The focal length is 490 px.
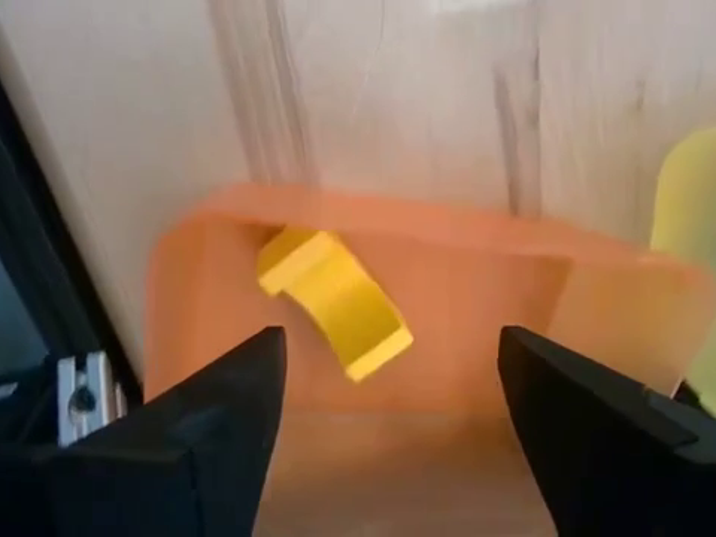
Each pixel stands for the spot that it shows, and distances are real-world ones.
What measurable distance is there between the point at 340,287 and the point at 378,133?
0.061 m

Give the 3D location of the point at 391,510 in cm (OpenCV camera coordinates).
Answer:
(1.4, 10.2, 20.3)

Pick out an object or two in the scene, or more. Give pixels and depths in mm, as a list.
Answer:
- yellow block (331, 303): 188 mm

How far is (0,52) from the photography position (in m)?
0.156

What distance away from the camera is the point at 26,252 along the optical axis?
17.7 cm

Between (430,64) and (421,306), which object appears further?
(421,306)

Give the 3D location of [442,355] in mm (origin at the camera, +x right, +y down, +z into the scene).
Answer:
(41, 42, 238)

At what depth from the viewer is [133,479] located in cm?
4.6

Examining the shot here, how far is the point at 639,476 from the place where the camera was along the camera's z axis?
68 millimetres

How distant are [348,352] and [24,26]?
0.155 meters

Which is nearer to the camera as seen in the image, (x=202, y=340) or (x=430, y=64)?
(x=430, y=64)

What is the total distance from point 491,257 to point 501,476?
0.100m

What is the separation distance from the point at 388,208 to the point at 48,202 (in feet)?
0.418

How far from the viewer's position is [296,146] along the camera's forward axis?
185mm

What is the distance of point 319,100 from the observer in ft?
0.590

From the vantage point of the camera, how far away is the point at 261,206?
0.178 m

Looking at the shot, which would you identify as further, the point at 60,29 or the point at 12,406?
the point at 12,406

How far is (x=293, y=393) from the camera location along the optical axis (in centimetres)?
23.0
